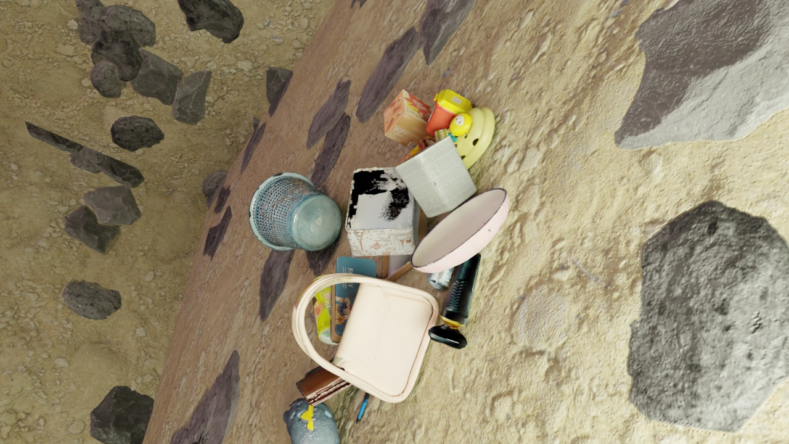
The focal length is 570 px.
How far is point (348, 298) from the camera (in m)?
1.105
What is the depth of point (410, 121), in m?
1.234
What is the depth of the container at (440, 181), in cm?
101.5
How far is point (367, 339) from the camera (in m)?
0.881
